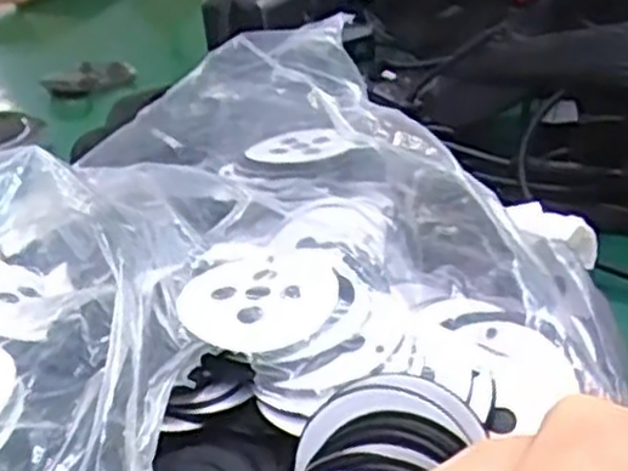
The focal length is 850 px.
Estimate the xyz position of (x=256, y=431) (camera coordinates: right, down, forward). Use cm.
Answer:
(-2.1, 7.1, 30.7)

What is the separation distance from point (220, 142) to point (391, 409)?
252 millimetres

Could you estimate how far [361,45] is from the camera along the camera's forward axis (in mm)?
842

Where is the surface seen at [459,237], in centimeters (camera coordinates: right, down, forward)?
(6.0, 0.1, 35.0)

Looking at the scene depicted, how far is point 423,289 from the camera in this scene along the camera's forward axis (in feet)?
1.173

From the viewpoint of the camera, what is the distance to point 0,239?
1.152ft

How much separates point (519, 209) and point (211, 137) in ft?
0.580

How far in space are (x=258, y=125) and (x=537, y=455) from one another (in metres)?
0.354

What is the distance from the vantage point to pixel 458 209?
1.191ft

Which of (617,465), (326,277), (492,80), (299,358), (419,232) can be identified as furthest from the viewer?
(492,80)

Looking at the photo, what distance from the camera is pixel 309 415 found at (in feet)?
0.966

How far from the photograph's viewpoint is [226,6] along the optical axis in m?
0.569

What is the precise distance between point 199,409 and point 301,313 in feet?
0.169

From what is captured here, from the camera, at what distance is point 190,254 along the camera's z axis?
0.369 metres

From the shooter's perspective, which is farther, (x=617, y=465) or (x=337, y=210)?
(x=337, y=210)

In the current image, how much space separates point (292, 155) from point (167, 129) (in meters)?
0.078

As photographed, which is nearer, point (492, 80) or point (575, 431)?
point (575, 431)

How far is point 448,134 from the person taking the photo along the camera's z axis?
562 mm

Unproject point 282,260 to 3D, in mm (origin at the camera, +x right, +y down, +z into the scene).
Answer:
(-13, 10, 351)

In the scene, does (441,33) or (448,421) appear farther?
(441,33)

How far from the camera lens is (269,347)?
308 mm

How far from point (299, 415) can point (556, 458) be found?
0.562 ft

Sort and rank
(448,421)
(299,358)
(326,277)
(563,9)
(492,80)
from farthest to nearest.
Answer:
(563,9) → (492,80) → (326,277) → (299,358) → (448,421)
